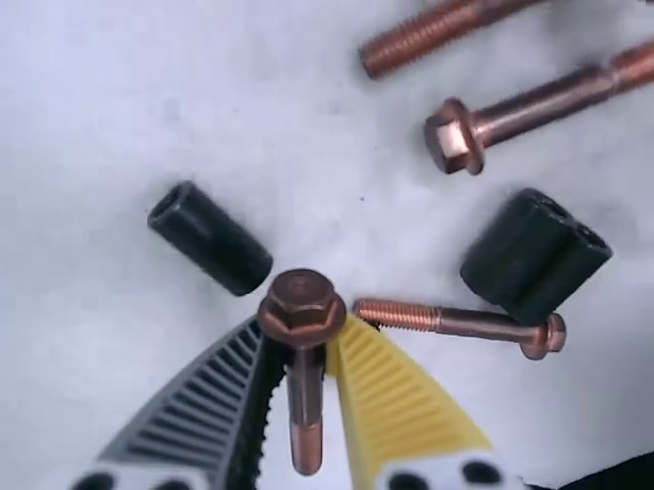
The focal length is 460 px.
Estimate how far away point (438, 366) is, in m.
0.182
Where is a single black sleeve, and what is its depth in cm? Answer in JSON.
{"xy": [211, 236], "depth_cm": 12.5}
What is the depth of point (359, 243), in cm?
14.7
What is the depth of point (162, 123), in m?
0.121
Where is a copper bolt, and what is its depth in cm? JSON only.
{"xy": [301, 303], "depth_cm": 10.7}
